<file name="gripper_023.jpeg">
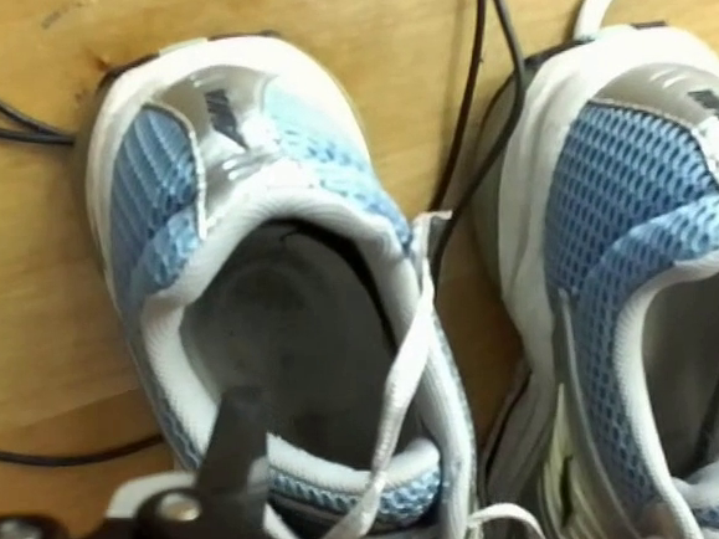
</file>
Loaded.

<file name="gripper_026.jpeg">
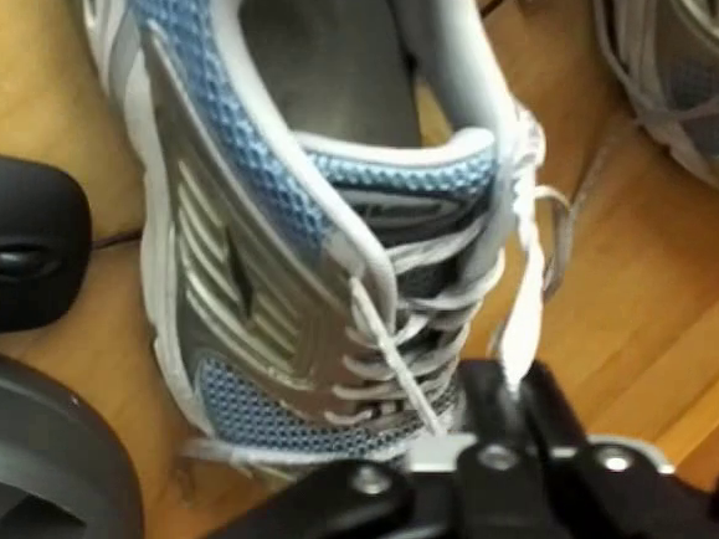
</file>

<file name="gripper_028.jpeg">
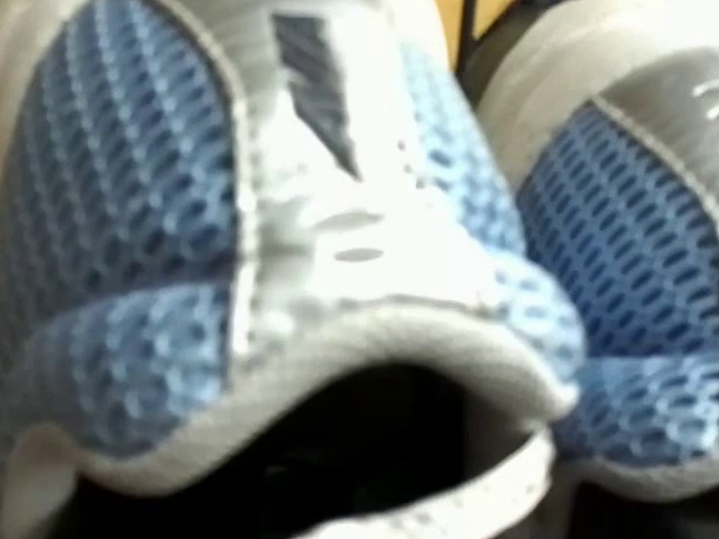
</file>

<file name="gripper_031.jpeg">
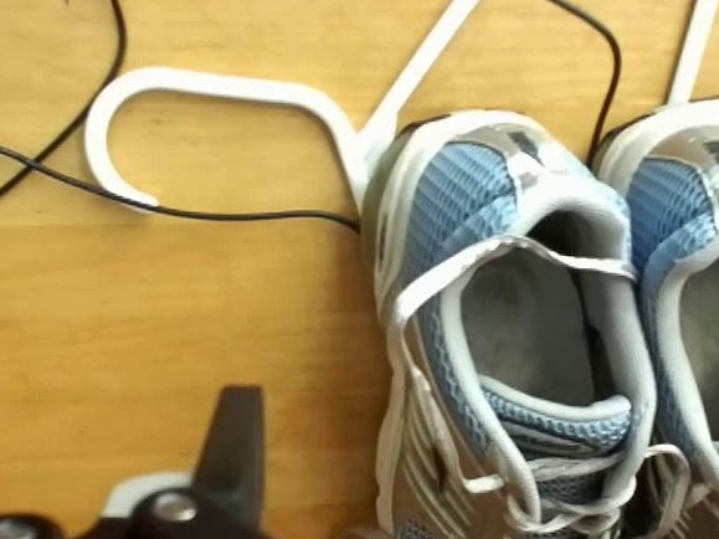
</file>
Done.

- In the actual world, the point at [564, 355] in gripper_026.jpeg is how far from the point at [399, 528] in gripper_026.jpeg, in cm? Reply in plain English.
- Measured point to point, the point at [564, 355] in gripper_026.jpeg and the point at [399, 528] in gripper_026.jpeg are 30.5cm apart.
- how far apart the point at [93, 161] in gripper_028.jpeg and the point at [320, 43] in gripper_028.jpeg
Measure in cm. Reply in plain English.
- The direct distance between the point at [93, 161] in gripper_028.jpeg and the point at [320, 43] in gripper_028.jpeg works out to 3.1cm.
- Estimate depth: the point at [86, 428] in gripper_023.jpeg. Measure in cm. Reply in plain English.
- The point at [86, 428] in gripper_023.jpeg sits 30.9cm from the camera.
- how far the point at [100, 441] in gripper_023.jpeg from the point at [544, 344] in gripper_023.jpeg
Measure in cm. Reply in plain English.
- The distance from the point at [100, 441] in gripper_023.jpeg to the point at [544, 344] in gripper_023.jpeg is 15.5cm.
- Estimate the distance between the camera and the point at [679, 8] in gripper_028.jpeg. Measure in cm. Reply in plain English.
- The point at [679, 8] in gripper_028.jpeg lies at roughly 15.8cm from the camera.
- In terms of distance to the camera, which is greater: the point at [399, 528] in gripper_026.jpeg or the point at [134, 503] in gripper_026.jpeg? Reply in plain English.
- As for the point at [399, 528] in gripper_026.jpeg and the point at [134, 503] in gripper_026.jpeg, the farther away is the point at [134, 503] in gripper_026.jpeg.
